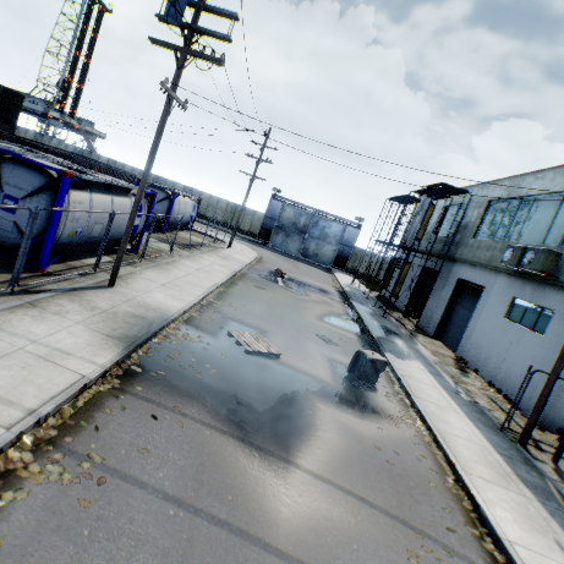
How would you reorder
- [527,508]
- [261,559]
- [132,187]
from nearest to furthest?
[261,559] < [527,508] < [132,187]

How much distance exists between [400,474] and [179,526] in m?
5.12

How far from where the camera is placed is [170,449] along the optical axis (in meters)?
6.33

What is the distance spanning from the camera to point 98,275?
488 inches

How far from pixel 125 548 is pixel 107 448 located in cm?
162

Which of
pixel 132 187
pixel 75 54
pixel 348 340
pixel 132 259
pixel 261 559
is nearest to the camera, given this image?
pixel 261 559

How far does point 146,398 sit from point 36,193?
7.16 metres

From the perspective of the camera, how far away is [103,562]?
424cm

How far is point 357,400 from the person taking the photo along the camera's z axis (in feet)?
37.5

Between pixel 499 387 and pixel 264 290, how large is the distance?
11158 mm

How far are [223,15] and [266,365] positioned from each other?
398 inches

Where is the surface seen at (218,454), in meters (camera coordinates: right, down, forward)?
(-1.10, 2.86, 6.72)

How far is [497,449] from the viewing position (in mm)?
11441

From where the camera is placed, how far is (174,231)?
95.1 ft

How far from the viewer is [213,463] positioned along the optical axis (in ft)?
21.2

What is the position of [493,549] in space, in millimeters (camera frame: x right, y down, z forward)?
(3481, 4452, 7370)

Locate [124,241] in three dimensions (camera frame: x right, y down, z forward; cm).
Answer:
(-488, -125, 1152)

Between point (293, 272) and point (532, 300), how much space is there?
18.4 metres

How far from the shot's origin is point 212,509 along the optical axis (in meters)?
5.56

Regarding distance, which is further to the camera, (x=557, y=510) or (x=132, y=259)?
(x=132, y=259)

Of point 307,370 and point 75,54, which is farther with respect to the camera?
point 75,54

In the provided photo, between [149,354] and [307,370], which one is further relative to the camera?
[307,370]

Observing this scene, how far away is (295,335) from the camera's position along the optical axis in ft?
49.9
